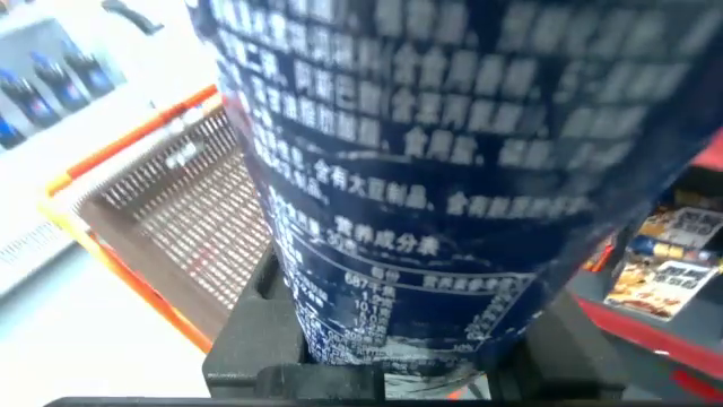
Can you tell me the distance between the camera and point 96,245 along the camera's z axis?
49.4cm

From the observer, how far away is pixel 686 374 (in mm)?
750

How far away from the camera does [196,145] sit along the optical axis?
60.0cm

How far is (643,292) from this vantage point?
0.679 metres

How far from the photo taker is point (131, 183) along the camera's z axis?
0.559 m

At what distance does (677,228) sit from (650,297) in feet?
0.484

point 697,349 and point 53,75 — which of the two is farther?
point 53,75

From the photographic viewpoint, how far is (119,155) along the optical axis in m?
0.544

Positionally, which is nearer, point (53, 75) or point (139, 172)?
point (139, 172)

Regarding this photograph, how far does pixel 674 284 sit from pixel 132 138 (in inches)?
36.13

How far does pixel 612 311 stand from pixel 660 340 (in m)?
0.102

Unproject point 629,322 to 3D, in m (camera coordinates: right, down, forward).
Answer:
(0.525, 0.229, 0.718)

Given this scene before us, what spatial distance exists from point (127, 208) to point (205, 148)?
5.84 inches

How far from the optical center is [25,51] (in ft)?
3.810

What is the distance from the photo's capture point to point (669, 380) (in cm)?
75.2

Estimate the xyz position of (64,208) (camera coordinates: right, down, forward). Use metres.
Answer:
(-0.423, 0.005, 0.526)

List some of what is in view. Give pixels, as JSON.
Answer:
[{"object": "dark blue chip can", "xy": [453, 170]}]
